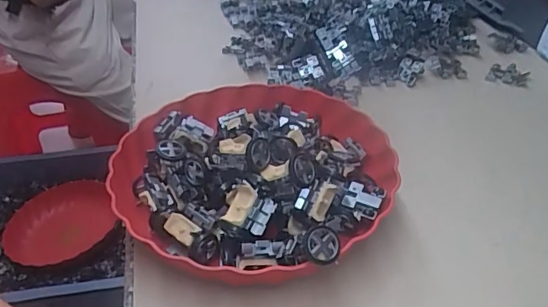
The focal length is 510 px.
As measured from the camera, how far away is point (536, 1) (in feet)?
2.22

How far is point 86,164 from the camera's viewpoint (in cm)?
119.0

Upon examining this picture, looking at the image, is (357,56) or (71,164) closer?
(357,56)

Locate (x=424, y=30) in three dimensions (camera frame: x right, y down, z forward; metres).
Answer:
(0.201, -0.165, 0.707)

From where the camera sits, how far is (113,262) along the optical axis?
99.9 cm

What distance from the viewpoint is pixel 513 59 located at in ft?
2.21

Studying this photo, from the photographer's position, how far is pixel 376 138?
48.7 centimetres

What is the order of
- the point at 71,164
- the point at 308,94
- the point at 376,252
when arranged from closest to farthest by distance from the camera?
the point at 376,252 < the point at 308,94 < the point at 71,164

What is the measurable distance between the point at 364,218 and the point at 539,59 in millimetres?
402

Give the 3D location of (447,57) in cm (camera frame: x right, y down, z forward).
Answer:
(22.2, -12.2, 67.2)

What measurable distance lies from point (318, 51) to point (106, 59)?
0.75 metres

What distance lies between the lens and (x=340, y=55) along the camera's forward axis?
65.5 centimetres

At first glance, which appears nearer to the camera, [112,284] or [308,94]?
[308,94]

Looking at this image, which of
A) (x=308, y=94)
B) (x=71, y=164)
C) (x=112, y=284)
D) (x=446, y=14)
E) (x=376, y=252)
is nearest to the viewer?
(x=376, y=252)

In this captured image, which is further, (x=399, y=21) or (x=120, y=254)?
(x=120, y=254)

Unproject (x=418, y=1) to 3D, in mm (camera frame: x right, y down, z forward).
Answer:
(202, -214, 742)

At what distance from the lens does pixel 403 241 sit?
433 mm

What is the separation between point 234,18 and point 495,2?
1.237 ft

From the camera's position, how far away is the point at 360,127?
501 mm

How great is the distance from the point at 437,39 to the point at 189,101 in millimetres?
356

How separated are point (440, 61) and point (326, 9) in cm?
16.5

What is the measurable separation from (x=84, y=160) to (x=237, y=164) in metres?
0.88
